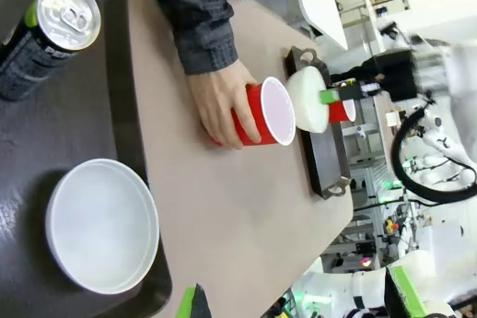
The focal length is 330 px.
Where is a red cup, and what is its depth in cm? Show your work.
Location: (272, 106)
Edge pixels: (263, 81), (263, 144)
Size in the image = 144 - 81 = 63 px
Actual size ≈ 8.5 cm
Depth = focal length · actual size / size in the image = 330 · 8.5 / 63 = 44.5 cm
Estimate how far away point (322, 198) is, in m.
0.883
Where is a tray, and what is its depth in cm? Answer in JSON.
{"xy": [79, 118], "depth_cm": 29.9}
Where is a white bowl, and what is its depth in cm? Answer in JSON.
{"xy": [101, 218], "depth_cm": 29.6}
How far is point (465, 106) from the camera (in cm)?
44.2
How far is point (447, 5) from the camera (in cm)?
347.9
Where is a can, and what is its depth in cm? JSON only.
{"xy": [58, 26], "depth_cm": 18.4}
